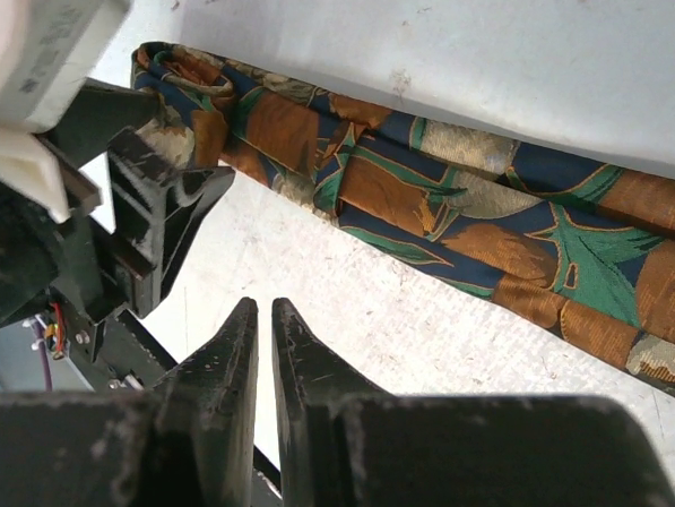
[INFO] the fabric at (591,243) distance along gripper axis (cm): 2.7
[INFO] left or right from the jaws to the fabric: right
